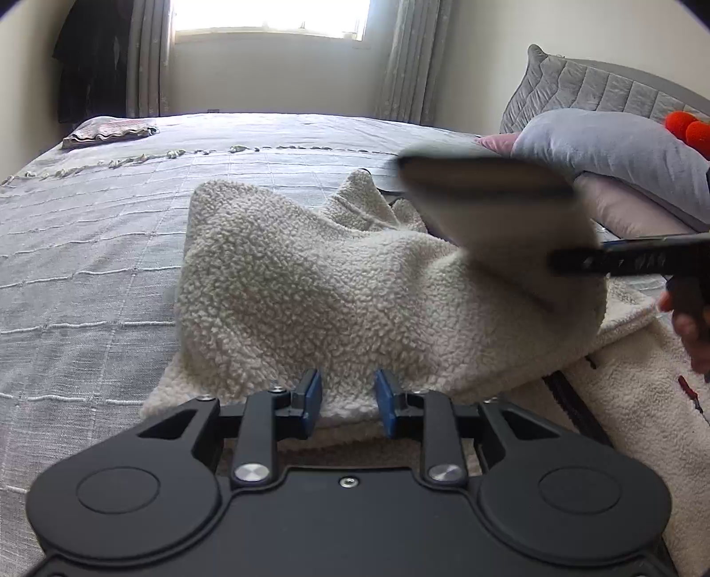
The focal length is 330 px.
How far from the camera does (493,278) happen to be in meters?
0.195

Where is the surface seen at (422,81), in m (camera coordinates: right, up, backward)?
(0.540, 1.566, -1.946)

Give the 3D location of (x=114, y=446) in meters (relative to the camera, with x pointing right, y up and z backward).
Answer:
(-0.056, -0.035, -0.059)

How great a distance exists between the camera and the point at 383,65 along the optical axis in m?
1.905

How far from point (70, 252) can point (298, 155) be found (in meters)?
0.476

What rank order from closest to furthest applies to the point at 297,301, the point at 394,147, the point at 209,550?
the point at 209,550 < the point at 297,301 < the point at 394,147

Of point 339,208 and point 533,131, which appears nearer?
point 339,208

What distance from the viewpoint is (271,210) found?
0.206 metres

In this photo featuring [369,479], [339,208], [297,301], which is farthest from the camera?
[339,208]

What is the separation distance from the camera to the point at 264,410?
8.9 cm

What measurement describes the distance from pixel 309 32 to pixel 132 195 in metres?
2.115

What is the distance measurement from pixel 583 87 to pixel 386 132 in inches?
40.76

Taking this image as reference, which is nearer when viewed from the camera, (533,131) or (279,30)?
(533,131)

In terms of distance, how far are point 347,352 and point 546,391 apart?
5.99 inches

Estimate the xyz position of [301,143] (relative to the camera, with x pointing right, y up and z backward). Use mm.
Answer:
(-106, 366, -706)

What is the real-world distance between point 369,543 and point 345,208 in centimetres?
34.3

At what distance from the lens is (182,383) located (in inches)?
5.54

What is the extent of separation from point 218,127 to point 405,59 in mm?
1702

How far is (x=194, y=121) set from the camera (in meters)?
0.891

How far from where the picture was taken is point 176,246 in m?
0.295

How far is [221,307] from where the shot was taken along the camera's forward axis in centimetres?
15.8

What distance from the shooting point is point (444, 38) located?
1781mm

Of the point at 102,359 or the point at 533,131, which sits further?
the point at 533,131
